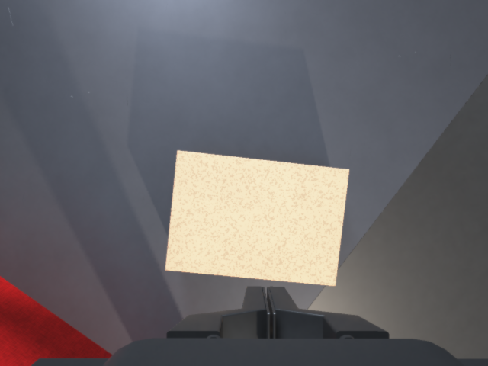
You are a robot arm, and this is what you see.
Prompt: Where's the point at (49, 184) relative to you, gripper frame, all three ways?
A: 0.276 m left; 0.051 m down; 0.290 m forward
B: 0.276 m left; 0.051 m up; 0.290 m forward
C: 0.276 m right; 0.051 m up; 0.290 m forward
D: 0.276 m right; 0.051 m down; 0.290 m forward
Response: B

Prompt: Homework: given the wrist camera view, must the robot's hand move up or down to point directly at the point at (361, 78)?
A: up
B: down
Response: A

Prompt: How far to the side of the end effector does the point at (306, 163) lie?
A: 0.083 m left
B: 0.083 m right
Response: B

Prompt: up/down in my cam frame to face the point at (306, 163)
A: up
B: down
Response: A

Prompt: Compared with the jaws, is the point at (361, 78) on the left or the right?
A: left
B: right
Response: B

Prompt: Robot self-check: advance 0.095 m in gripper direction; still short of the box at pixel (256, 218)?
A: No
B: Yes
Response: B

Prompt: How much should the hand move up or down, in its own frame, to line up with the box at pixel (256, 218)?
Response: 0.010 m up.

